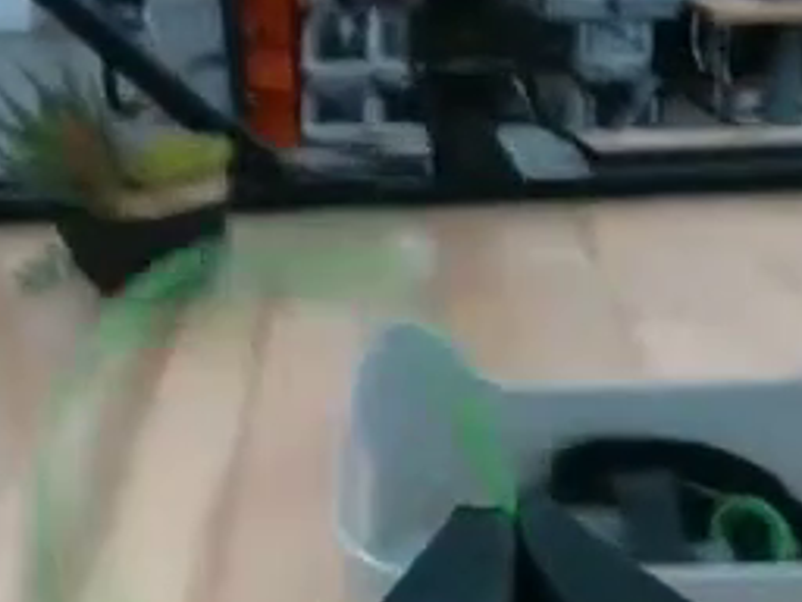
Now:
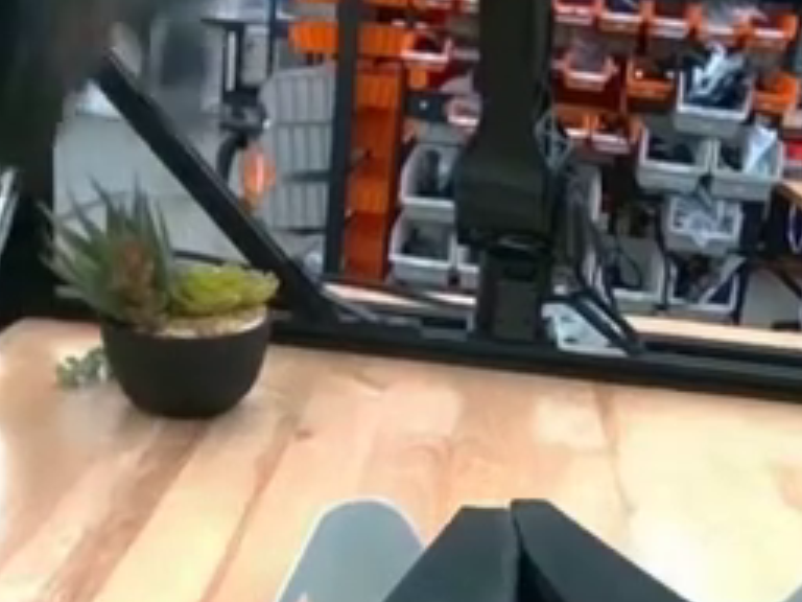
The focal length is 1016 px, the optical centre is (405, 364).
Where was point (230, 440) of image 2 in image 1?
[213, 316]
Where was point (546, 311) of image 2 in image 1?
[503, 141]
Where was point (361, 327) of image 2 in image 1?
[317, 186]
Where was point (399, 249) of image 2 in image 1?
[313, 118]
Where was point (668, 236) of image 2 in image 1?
[582, 67]
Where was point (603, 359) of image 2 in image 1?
[566, 181]
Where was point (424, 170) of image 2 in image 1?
[326, 33]
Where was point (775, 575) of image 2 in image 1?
[786, 353]
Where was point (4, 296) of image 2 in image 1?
out of view
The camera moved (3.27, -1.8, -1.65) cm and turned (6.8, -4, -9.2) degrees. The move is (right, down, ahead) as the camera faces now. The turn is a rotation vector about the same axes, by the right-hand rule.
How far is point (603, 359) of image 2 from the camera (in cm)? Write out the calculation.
Same point in image 1: (566, 181)
Lens distortion: small
Corrected for the turn = (566, 181) rotated by (-6.8, 4, 9.2) degrees = (655, 335)
Shift in x = 655 - 603 = 52 px
Pixels from centre = 655 - 405 = 250 px
Depth = (focal length × move right - pixels from centre × move ahead) / shift = (1016 × 3.27 - 250 × (-1.65)) / 52 = (3322.32 - (-412.5)) / 52 = 3734.82 / 52 = 71.8 cm
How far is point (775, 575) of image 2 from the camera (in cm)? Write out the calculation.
Same point in image 1: (786, 353)
Lens distortion: small
Corrected for the turn = (786, 353) rotated by (-6.8, 4, 9.2) degrees = (860, 545)
Shift in x = 860 - 775 = 85 px
Pixels from centre = 860 - 405 = 455 px
Depth = (focal length × move right - pixels from centre × move ahead) / shift = (1016 × 3.27 - 455 × (-1.65)) / 85 = (3322.32 - (-750.75)) / 85 = 4073.07 / 85 = 47.9 cm
